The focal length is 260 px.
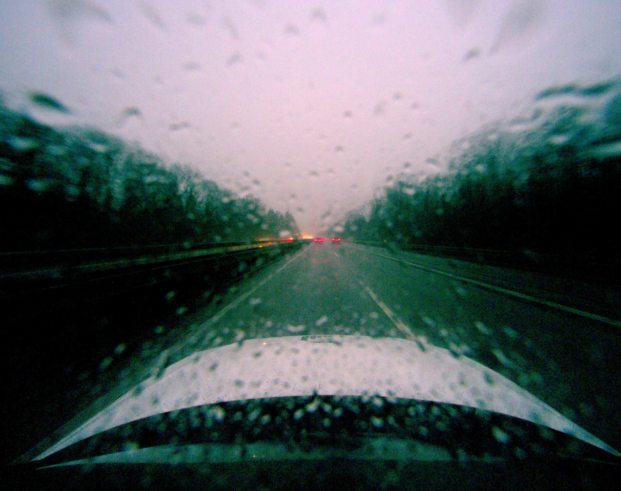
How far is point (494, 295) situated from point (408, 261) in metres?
9.07

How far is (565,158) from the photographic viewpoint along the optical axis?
23.5m

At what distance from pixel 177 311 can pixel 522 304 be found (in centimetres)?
748

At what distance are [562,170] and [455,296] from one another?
27.8 m

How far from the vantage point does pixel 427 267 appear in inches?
506

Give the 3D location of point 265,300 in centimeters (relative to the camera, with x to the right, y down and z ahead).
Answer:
(-110, 132, 651)

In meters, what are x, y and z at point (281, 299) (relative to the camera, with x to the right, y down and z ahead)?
(-0.70, 1.30, 6.52)

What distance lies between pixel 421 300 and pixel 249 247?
11.6 metres

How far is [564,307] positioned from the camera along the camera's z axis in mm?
5446

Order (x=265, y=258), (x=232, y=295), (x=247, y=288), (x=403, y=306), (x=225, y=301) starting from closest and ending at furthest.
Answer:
(x=403, y=306) < (x=225, y=301) < (x=232, y=295) < (x=247, y=288) < (x=265, y=258)

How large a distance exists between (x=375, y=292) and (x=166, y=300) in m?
5.09

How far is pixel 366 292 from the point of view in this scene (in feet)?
23.8

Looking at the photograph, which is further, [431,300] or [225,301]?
[225,301]

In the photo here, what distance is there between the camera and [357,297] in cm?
672

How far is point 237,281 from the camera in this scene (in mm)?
9372

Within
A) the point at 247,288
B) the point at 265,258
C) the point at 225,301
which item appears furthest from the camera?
the point at 265,258

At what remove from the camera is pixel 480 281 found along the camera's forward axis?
8.65 metres

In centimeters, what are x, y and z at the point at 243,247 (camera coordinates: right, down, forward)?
(-377, 8, 1491)

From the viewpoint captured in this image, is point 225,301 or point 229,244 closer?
point 225,301

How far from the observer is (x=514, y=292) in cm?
694

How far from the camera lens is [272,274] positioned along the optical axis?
35.9 feet

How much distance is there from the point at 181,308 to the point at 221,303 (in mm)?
807

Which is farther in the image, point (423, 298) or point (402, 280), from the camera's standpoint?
point (402, 280)
